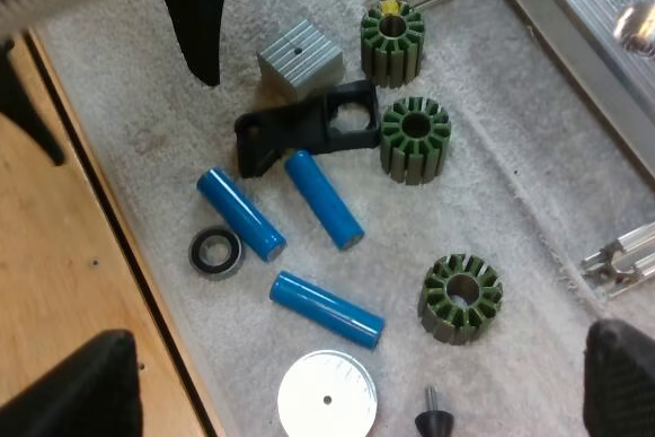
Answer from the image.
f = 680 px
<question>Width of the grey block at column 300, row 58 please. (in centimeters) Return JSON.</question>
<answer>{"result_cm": 4.7}</answer>
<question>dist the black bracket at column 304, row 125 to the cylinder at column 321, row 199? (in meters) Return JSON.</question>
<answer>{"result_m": 0.049}</answer>
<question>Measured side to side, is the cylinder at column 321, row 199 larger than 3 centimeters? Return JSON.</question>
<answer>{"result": false}</answer>
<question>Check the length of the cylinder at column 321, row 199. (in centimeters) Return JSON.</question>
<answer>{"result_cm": 6.6}</answer>
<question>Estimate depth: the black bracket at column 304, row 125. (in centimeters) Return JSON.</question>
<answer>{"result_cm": 41.5}</answer>
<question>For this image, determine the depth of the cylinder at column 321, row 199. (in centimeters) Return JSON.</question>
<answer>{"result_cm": 39.5}</answer>
